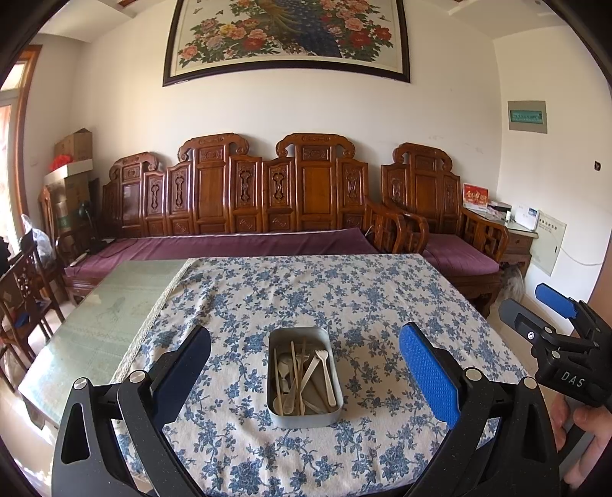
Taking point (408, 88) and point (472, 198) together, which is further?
point (472, 198)

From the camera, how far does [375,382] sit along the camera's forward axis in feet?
1.343

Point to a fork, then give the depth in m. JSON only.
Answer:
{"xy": [325, 367], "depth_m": 0.433}

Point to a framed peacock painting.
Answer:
(287, 38)

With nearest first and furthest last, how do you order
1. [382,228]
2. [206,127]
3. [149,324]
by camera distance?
[149,324]
[382,228]
[206,127]

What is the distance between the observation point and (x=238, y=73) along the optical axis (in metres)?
1.191

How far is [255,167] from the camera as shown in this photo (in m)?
1.439

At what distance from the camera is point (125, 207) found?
142.5 cm

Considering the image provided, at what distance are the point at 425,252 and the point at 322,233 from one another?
639 millimetres

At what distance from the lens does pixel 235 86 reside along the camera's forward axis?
1236 mm

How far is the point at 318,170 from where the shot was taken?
4.802 ft

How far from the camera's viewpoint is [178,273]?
77.8 centimetres

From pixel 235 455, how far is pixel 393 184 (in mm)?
1666

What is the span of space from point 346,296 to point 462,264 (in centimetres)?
82.6

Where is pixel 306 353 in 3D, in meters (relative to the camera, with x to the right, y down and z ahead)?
(0.003, 0.201, 0.478)

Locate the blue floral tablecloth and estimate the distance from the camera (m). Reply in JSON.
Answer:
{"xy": [344, 291], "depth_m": 0.710}

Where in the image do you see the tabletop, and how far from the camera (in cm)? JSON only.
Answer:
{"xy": [115, 317], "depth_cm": 52.7}

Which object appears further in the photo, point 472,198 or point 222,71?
point 472,198

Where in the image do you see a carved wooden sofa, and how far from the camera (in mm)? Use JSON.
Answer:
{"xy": [268, 191], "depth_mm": 1478}

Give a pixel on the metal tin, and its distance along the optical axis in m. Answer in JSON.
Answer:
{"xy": [306, 419], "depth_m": 0.305}

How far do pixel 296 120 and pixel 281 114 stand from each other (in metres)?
0.110

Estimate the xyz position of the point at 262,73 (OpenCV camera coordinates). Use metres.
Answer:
(-0.290, -1.270, 1.209)

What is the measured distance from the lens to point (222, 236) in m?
1.449
